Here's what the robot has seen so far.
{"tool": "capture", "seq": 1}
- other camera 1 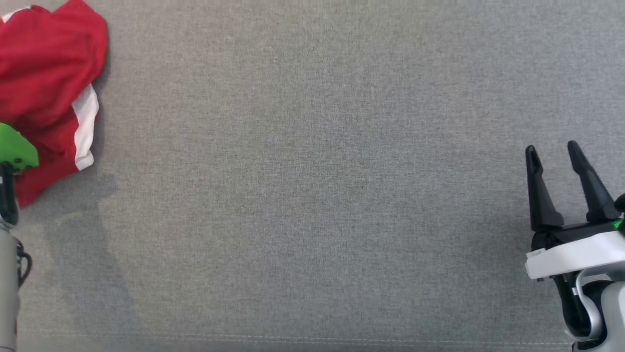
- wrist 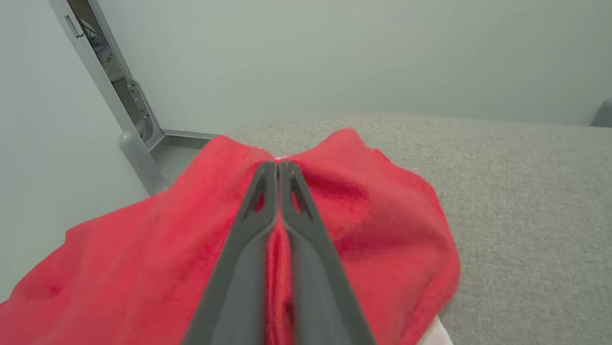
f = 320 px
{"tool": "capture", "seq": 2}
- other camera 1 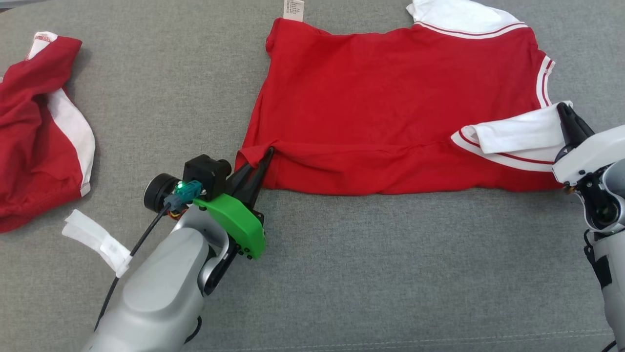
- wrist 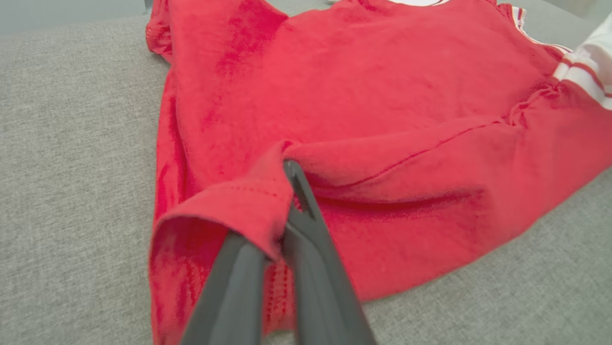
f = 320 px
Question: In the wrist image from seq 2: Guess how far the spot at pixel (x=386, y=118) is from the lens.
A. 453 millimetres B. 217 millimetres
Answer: B. 217 millimetres

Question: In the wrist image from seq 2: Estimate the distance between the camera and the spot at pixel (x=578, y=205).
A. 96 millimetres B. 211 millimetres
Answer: B. 211 millimetres

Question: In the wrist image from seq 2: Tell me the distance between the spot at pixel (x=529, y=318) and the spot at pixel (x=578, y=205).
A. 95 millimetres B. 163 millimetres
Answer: A. 95 millimetres

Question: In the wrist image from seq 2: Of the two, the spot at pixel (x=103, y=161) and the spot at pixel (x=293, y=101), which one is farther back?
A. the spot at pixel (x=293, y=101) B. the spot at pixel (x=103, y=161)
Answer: A. the spot at pixel (x=293, y=101)

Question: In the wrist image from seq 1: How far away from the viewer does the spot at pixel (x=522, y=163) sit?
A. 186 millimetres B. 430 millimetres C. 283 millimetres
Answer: C. 283 millimetres

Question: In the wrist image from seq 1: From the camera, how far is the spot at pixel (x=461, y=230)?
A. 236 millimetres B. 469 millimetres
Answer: A. 236 millimetres

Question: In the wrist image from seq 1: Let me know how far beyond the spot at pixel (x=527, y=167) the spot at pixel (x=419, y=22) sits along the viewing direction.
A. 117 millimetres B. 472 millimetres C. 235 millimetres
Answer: C. 235 millimetres

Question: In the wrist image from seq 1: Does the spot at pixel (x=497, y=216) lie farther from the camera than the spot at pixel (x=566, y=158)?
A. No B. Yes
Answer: A. No

